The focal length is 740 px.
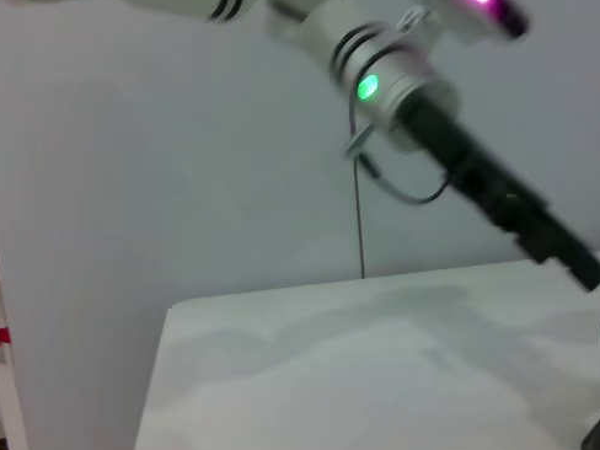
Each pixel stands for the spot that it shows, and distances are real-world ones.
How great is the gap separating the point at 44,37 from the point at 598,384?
616 mm

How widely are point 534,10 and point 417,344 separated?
0.43m

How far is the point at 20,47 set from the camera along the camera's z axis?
77.5cm

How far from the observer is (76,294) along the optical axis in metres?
0.85

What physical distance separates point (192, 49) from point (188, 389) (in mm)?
370

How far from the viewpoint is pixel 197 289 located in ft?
2.87

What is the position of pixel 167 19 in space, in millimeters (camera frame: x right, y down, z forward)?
(-138, -216, 789)

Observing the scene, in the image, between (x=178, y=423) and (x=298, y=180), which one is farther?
(x=298, y=180)

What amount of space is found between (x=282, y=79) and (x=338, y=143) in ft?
0.32

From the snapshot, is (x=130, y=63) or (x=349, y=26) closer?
(x=349, y=26)

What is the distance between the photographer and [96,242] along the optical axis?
0.84 meters

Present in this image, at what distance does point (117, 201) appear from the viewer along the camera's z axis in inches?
32.72

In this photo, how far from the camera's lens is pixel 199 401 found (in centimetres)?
59.6

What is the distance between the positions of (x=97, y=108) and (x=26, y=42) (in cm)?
9.3

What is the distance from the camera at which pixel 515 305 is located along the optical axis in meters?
0.75

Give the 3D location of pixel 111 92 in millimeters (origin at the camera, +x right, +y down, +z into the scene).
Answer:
(-199, -140, 801)

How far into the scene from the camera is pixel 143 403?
0.89 m

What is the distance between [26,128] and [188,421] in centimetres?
39.2

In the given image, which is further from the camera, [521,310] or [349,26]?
[521,310]

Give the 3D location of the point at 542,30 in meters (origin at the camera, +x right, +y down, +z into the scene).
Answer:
(0.283, -0.227, 0.855)

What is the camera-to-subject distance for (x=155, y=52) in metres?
0.80
